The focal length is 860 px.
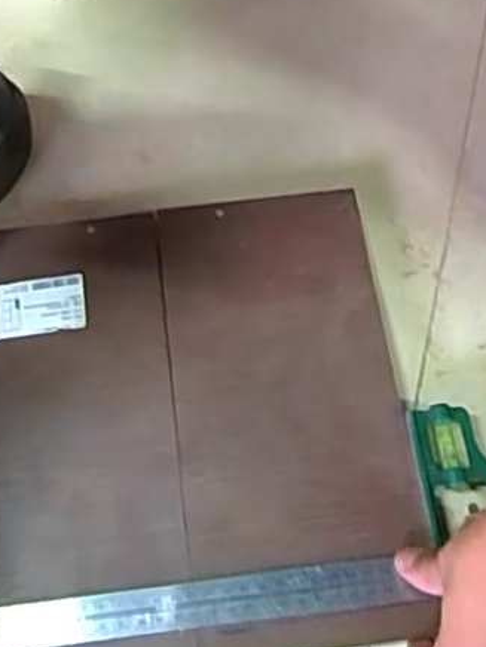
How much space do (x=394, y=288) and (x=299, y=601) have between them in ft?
0.730

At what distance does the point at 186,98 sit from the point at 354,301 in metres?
0.223

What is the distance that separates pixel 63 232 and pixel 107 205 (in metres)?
0.039

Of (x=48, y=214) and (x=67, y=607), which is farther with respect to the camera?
(x=48, y=214)

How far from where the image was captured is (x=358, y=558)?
1.606 ft

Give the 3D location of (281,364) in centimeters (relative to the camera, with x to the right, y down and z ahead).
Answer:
(2.5, 2.6, 54.5)

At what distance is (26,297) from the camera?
56.8cm

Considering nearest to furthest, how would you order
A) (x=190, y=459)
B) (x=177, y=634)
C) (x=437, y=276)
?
(x=177, y=634)
(x=190, y=459)
(x=437, y=276)

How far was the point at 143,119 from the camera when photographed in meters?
0.654

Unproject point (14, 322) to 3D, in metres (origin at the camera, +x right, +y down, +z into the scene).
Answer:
(-0.148, 0.000, 0.559)

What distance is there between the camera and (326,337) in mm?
550

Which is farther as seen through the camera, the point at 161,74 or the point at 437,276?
the point at 161,74

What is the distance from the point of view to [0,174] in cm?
61.6

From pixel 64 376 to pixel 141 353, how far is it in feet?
0.165

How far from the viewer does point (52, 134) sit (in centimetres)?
65.1

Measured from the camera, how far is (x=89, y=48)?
691 mm

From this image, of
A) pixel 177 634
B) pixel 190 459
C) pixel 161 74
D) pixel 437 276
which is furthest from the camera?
pixel 161 74

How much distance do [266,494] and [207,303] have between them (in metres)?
0.134

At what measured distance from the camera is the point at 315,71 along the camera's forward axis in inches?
26.40

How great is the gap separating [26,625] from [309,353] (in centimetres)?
23.2

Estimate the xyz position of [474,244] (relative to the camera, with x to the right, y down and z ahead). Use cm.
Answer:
(16.4, -5.6, 60.2)

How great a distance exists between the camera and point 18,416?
530mm
